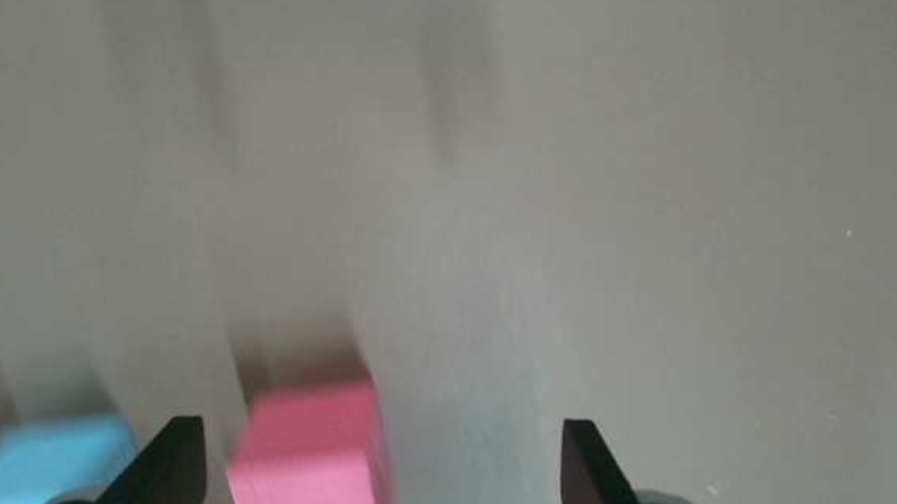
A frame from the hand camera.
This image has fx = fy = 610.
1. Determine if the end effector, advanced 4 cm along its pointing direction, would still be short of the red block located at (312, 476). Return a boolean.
True
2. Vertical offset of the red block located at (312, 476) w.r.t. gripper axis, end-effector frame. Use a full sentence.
Relative to where the jaws point in the wrist view, the red block located at (312, 476) is 4.3 cm down.
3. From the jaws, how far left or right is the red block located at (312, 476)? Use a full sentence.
With respect to the gripper tips, the lateral displacement of the red block located at (312, 476) is 3.3 cm to the left.
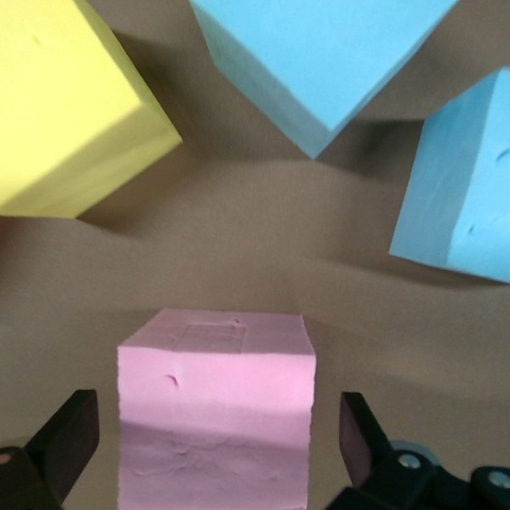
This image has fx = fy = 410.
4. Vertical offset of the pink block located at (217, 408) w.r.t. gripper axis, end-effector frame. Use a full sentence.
Relative to where the jaws point in the wrist view, the pink block located at (217, 408) is 1.8 cm up.
